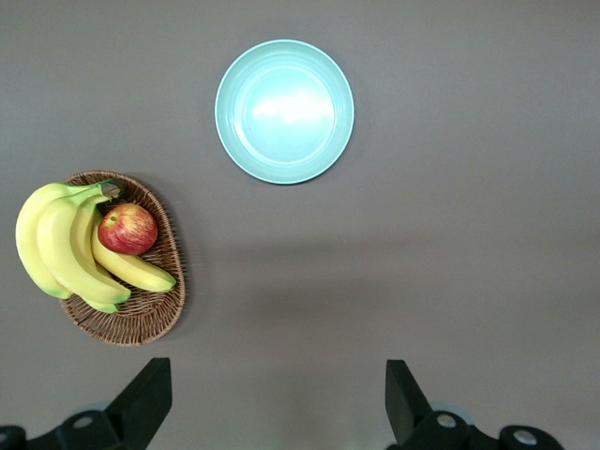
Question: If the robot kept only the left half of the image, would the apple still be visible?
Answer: Yes.

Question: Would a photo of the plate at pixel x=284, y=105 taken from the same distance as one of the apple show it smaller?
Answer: No.

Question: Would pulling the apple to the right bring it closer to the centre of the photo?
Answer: Yes.

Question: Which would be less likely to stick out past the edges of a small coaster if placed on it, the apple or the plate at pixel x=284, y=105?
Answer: The apple.

